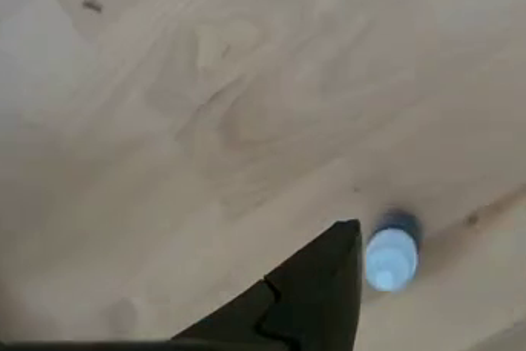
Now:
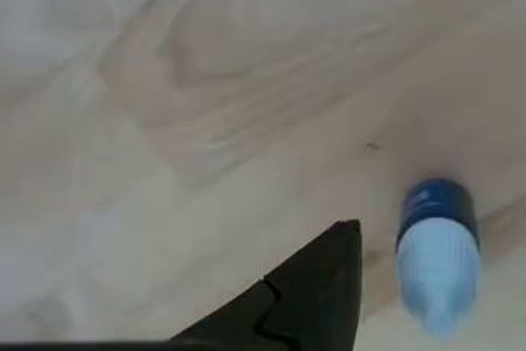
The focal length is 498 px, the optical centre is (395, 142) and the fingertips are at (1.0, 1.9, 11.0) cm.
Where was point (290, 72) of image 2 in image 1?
[302, 139]
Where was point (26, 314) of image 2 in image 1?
[105, 316]
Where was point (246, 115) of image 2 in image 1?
[271, 169]
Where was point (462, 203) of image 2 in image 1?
[413, 227]
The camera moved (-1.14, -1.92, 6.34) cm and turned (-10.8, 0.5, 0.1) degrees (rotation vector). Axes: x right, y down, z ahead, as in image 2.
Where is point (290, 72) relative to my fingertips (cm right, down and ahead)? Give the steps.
In image 1: (302, 139)
Lens distortion: small
Corrected for the turn = (302, 139) rotated by (10.8, -0.5, -0.1) degrees = (296, 44)
Parallax in y = 44 − 72 = -28 px
Pixels from centre = 44 − 142 = -98 px
Depth = (focal length × move down − pixels from centre × move ahead) ÷ parallax = (498 × (-1.92) − (-98) × 6.34) ÷ (-28) = (-956.16 − (-621.32)) ÷ (-28) = -334.84 ÷ (-28) = 12.0 cm
Right of the camera = (x − centre x) × depth ÷ focal length = (290 − 395) × 12.0 ÷ 498 = -2.5 cm
Down from the camera = (y − centre y) × depth ÷ focal length = (72 − 142) × 12.0 ÷ 498 = -1.7 cm
Offset = (right, down, depth) − fingertips = (-2.5, -1.7, 12.0) − (1.0, 1.9, 11.0) = (-3.5, -3.6, 1.0) cm
If I closed now, would that point be between the fingertips? no
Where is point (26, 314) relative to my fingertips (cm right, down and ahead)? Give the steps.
In image 1: (105, 316)
Lens distortion: small
Corrected for the turn = (105, 316) rotated by (10.8, -0.5, -0.1) degrees = (113, 217)
Parallax in y = 217 − 314 = -97 px
Pixels from centre = 217 − 142 = 75 px
Depth = (focal length × move down − pixels from centre × move ahead) ÷ parallax = (498 × (-1.92) − 75 × 6.34) ÷ (-97) = (-956.16 − 475.5) ÷ (-97) = -1431.66 ÷ (-97) = 14.8 cm
Right of the camera ≈ -11.1 cm
Down from the camera ≈ 5.2 cm
Offset = (right, down, depth) − fingertips = (-11.1, 5.2, 14.8) − (1.0, 1.9, 11.0) = (-12.1, 3.3, 3.8) cm
If I closed now, would that point be between the fingertips? no
